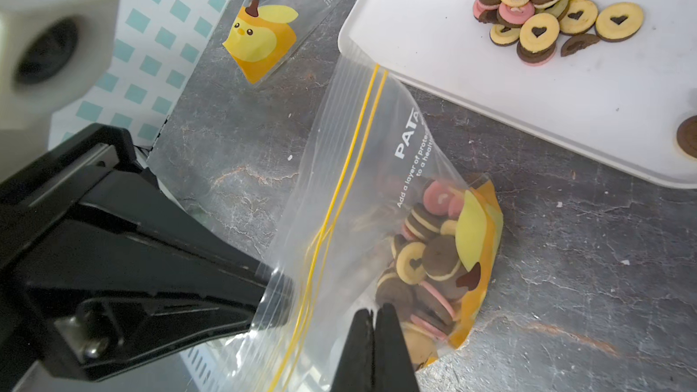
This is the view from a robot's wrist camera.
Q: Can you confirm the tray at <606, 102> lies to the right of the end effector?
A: yes
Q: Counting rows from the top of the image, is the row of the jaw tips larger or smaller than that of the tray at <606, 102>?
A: larger
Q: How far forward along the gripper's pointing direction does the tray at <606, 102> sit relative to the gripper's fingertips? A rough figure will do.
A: 18 centimetres
